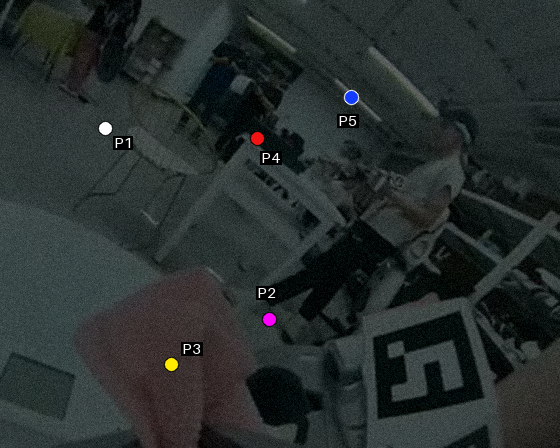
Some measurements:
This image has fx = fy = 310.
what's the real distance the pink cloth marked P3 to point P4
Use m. approx. 1.38 m
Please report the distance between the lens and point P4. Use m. approx. 1.39 m
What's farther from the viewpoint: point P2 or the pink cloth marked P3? point P2
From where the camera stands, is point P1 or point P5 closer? point P1
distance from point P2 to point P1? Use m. approx. 2.21 m
